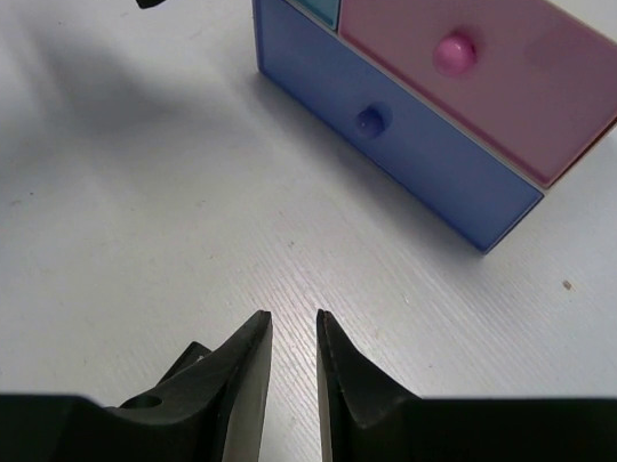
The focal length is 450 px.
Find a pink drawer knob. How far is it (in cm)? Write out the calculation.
Pixel: (455, 55)
Edges: (441, 42), (467, 68)
Size in the image = sqrt((467 - 441)**2 + (68 - 42)**2) = 37 px
True size ~ 1.8 cm
Distance = focal length * true size / size in the image = 450 * 1.8 / 37 = 21.9 cm
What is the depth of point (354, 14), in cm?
24.4
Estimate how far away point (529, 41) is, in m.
0.185
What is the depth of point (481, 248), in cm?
30.2
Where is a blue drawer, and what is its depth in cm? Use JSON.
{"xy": [480, 197], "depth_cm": 27.1}
